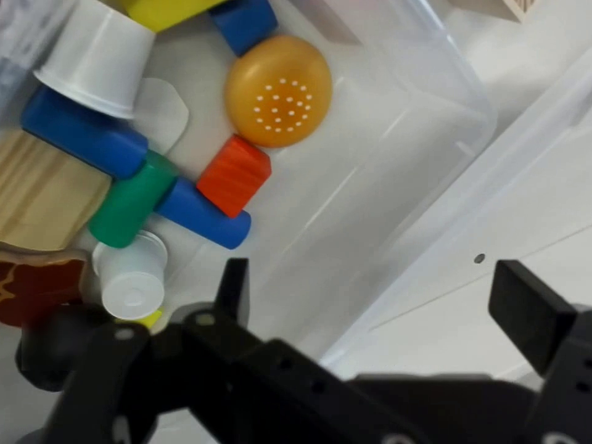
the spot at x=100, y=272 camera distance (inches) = 12
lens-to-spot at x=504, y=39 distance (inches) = 14
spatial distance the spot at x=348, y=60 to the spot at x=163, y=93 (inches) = 5
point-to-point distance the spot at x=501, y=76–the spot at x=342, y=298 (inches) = 9
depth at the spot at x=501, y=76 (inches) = 15
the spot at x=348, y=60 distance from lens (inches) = 12
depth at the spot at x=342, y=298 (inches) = 17
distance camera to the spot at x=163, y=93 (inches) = 11
